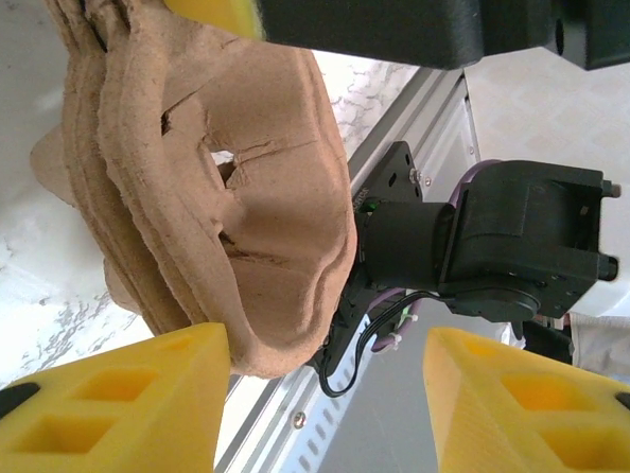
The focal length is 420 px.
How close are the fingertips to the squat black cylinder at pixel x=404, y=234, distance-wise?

0.18 metres

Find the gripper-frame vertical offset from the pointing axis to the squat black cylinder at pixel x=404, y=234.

down: 0.07 metres

